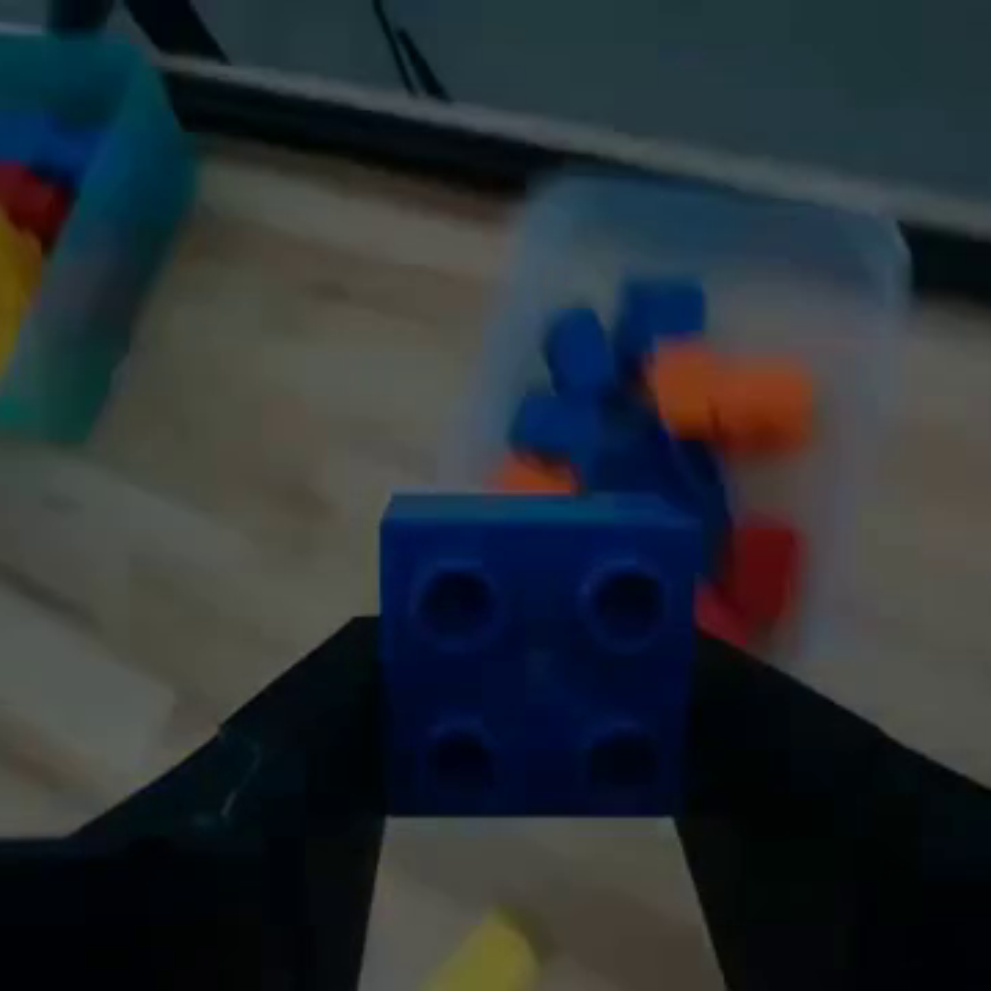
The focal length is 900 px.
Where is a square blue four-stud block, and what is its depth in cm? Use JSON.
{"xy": [538, 656], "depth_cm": 9.1}
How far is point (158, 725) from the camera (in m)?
0.368
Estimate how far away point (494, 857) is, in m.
0.319
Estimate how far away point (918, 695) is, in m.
0.299
